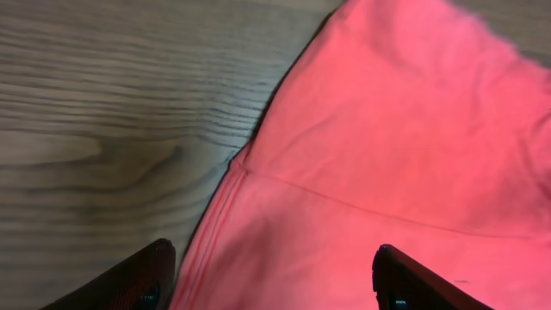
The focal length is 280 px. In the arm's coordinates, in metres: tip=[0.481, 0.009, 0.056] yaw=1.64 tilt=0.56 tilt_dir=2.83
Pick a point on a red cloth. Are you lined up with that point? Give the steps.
Red cloth: pixel (397, 158)
Going straight down, the gripper lands at: (247, 221)
Offset right in the image ≈ 0.097 m
Offset up in the image ≈ 0.037 m
Image right, in the arm's axes = (cos(yaw), sin(yaw)) = (cos(1.64), sin(1.64)) = (-0.069, 0.998)
Image up, in the arm's axes = (-sin(yaw), cos(yaw)) = (-0.998, -0.069)
Move = offset right * image right + offset up * image up = 0.097 * (-0.069, 0.998) + 0.037 * (-0.998, -0.069) = (-0.044, 0.094) m
New position = tip + move = (0.481, 0.009) + (-0.044, 0.094) = (0.437, 0.103) m
Distance to move = sqrt((-0.044)^2 + 0.094^2) = 0.104 m
Lined up (within 0.02 m)? 0.104 >= 0.02, so no
